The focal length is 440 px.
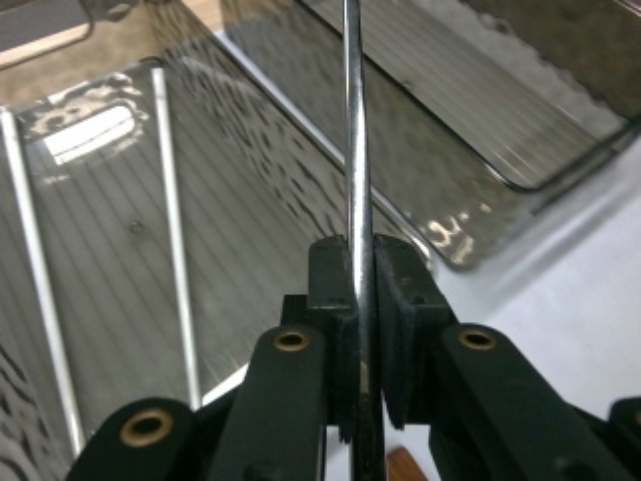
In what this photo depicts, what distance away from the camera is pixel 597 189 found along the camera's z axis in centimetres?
26.5

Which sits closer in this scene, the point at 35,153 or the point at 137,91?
the point at 35,153

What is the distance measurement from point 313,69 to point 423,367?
0.685 feet

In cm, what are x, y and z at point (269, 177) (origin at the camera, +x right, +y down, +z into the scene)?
(-2.8, -3.5, 24.3)

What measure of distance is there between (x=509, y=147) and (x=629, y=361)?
14.0 cm

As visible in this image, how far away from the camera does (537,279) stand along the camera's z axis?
233 millimetres

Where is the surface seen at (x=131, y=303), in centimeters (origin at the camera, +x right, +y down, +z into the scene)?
(-9.4, 3.1, 21.5)

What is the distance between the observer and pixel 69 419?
0.610 ft

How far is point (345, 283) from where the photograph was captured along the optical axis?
87 mm

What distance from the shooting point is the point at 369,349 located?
9.0 centimetres

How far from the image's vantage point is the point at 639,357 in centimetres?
21.3

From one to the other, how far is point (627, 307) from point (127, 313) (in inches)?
10.14

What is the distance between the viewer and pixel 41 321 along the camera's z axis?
0.684 feet

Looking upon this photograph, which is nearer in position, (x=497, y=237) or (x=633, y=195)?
(x=497, y=237)

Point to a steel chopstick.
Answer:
[355, 151]

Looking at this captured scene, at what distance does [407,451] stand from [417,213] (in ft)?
0.38

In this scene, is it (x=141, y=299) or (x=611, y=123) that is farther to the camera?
(x=611, y=123)

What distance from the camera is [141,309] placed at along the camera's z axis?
21.4 cm
